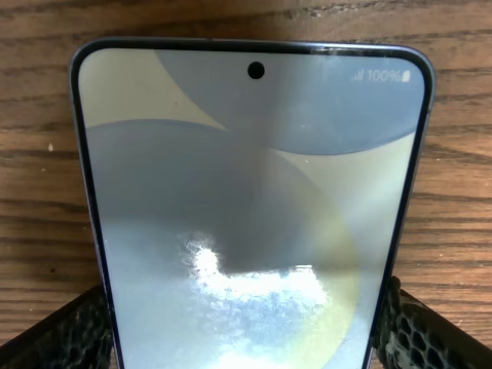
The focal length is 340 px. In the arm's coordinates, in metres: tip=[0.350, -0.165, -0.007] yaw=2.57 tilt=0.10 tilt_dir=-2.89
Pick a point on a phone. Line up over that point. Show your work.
Phone: pixel (251, 138)
Going straight down, the gripper lands at: (250, 304)
Error right in the image ≈ 0.000 m
Error up in the image ≈ 0.049 m
Image right, in the arm's axes = (cos(yaw), sin(yaw)) = (cos(2.57), sin(2.57)) = (-0.841, 0.541)
Image up, in the arm's axes = (-sin(yaw), cos(yaw)) = (-0.541, -0.841)
Move = error right * image right + error up * image up = 0.000 * (-0.841, 0.541) + 0.049 * (-0.541, -0.841) = (-0.027, -0.041) m
Goal = tip + move = (0.350, -0.165) + (-0.027, -0.041) = (0.323, -0.206) m
Distance to move = sqrt((-0.027)^2 + (-0.041)^2) = 0.049 m
Already lined up (within 0.02 m)? 0.049 >= 0.02, so no
